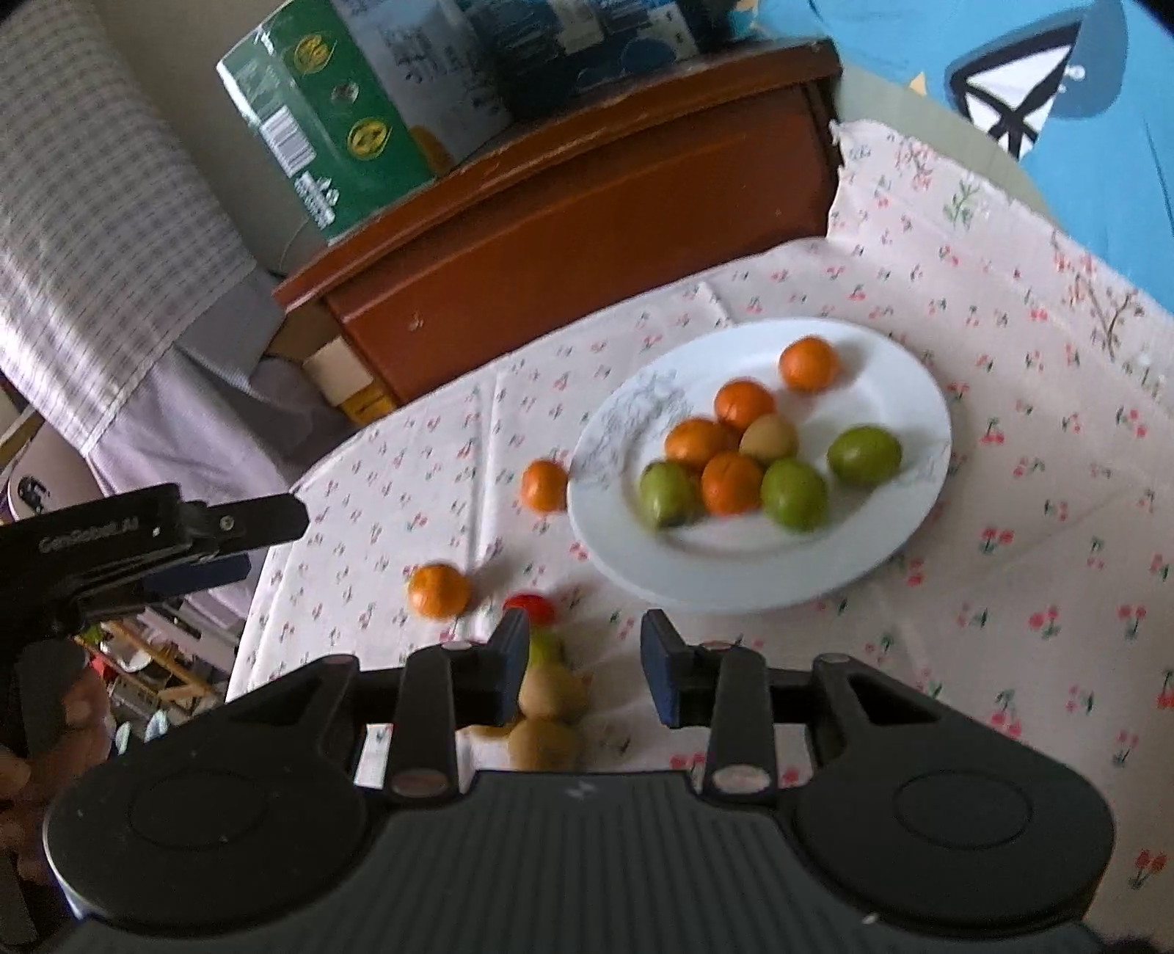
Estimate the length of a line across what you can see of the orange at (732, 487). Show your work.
Real size ≈ 2.8 cm
Opposite edges: (732, 452), (732, 515)
Size in pixels = 515 − 452 = 63 px
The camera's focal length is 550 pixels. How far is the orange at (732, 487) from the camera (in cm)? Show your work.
Depth = focal length × real size ÷ size in pixels = 550 × 2.8 ÷ 63 = 24.4 cm
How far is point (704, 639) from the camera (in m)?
0.217
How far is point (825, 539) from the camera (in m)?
0.214
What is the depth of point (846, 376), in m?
0.271
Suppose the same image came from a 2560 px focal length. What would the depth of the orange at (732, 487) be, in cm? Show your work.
Depth = focal length × real size ÷ size in pixels = 2560 × 2.8 ÷ 63 = 113.8 cm
